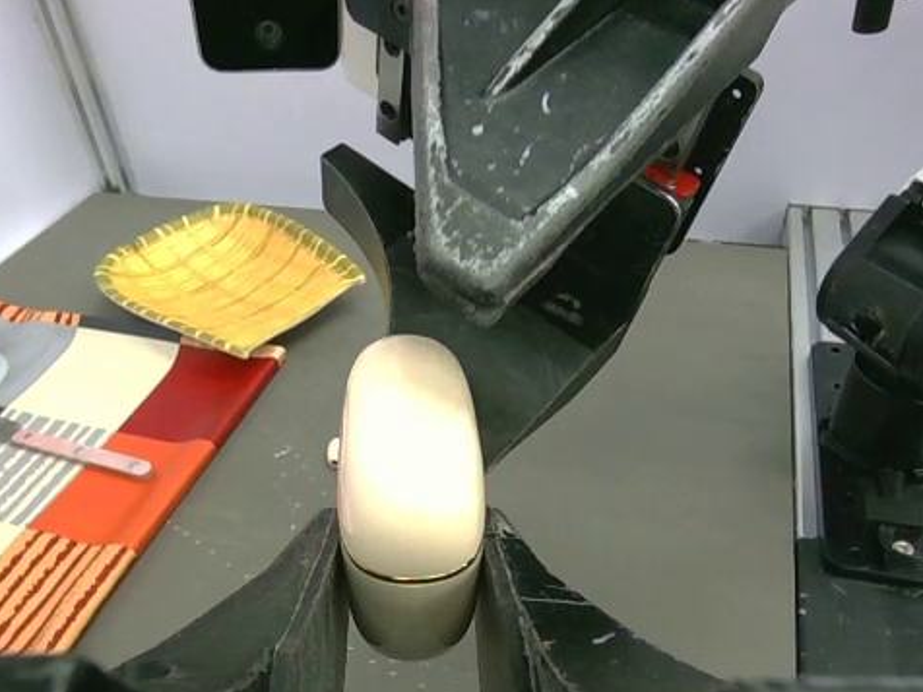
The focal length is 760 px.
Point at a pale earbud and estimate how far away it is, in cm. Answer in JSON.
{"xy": [408, 450], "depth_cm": 10.9}
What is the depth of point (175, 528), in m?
0.458
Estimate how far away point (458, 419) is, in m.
0.115
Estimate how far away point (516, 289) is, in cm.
10.0
